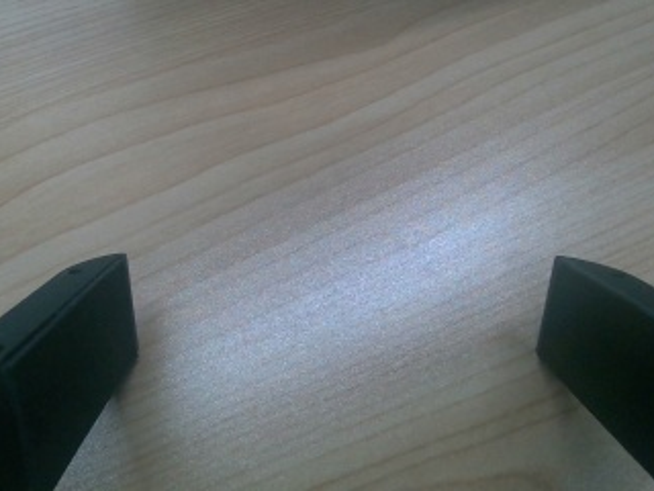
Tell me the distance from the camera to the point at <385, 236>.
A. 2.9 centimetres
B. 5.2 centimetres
B. 5.2 centimetres
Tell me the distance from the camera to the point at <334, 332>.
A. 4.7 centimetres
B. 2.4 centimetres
A. 4.7 centimetres
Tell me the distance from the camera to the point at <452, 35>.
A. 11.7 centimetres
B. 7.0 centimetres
B. 7.0 centimetres
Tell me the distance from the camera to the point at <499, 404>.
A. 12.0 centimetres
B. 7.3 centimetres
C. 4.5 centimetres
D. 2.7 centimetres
C. 4.5 centimetres
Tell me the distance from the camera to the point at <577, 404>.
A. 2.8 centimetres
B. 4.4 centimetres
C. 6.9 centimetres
B. 4.4 centimetres
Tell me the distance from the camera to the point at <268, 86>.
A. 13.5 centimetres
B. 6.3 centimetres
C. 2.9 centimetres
B. 6.3 centimetres
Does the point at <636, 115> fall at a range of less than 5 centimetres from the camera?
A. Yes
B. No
B. No
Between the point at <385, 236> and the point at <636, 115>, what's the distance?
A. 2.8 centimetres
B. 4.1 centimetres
B. 4.1 centimetres
